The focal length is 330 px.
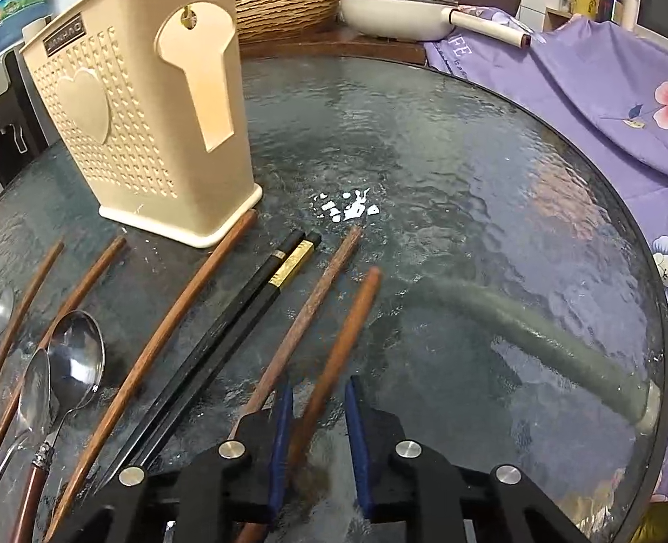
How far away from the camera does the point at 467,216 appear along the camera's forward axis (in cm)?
20.5

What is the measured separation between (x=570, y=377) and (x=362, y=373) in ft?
0.357

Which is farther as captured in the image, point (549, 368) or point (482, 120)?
point (482, 120)

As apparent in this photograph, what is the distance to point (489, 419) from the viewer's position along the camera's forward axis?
121 millimetres

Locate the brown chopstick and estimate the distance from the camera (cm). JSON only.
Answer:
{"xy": [353, 324], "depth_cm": 14.9}

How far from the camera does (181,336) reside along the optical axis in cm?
14.9

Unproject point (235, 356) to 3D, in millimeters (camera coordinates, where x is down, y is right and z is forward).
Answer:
(38, -44, 142)

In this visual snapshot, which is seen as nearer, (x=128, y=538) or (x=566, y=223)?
(x=128, y=538)

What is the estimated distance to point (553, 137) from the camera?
0.311 m

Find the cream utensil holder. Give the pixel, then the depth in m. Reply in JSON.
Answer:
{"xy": [138, 130], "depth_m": 0.133}

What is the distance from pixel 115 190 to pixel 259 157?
0.385 feet

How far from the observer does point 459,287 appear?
0.549 ft

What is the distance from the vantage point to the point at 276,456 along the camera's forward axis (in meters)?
0.073

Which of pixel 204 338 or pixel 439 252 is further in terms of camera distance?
pixel 439 252

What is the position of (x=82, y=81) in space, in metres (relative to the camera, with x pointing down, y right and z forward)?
(-0.103, -0.126, 0.114)

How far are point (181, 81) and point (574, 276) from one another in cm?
24.2

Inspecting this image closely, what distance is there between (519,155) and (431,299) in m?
0.209

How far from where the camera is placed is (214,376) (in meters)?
0.135

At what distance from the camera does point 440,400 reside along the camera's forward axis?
0.128 meters
